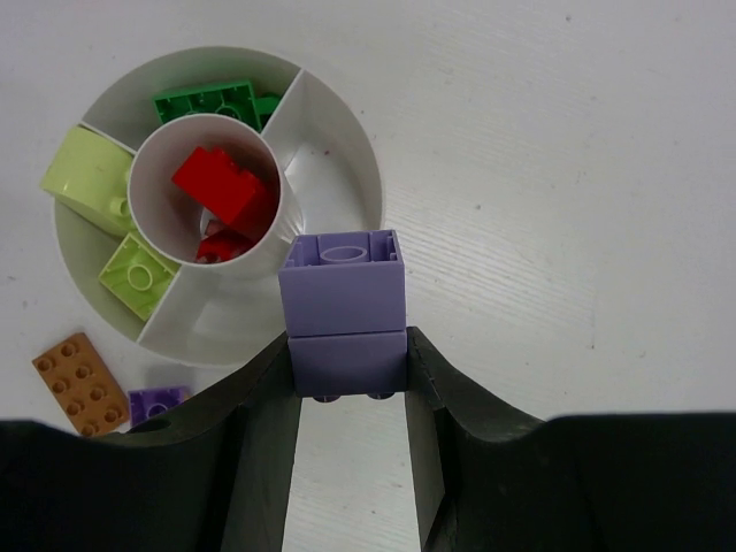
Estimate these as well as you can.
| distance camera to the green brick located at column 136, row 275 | 21.7 cm |
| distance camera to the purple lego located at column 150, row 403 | 26.9 cm |
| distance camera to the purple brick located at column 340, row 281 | 11.6 cm |
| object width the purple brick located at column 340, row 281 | 3.2 cm |
